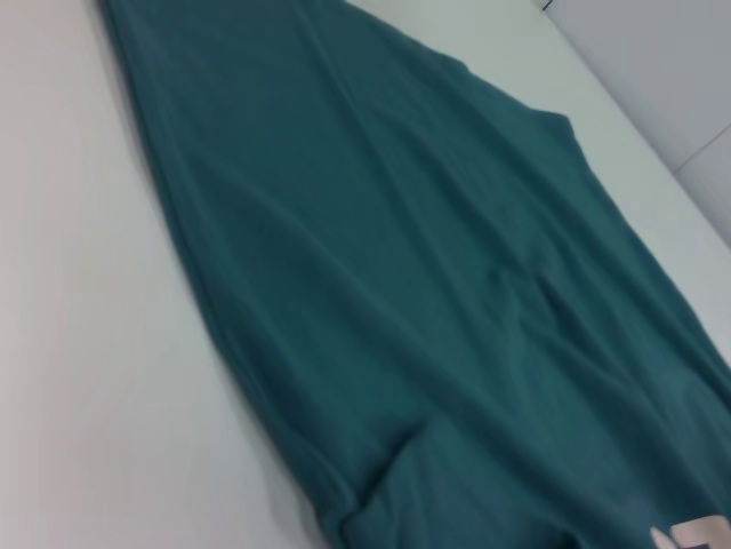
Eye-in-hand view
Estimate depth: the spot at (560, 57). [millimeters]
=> 1031
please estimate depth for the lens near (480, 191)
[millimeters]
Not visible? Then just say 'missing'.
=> missing
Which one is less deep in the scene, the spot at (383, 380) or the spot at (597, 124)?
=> spot at (383, 380)
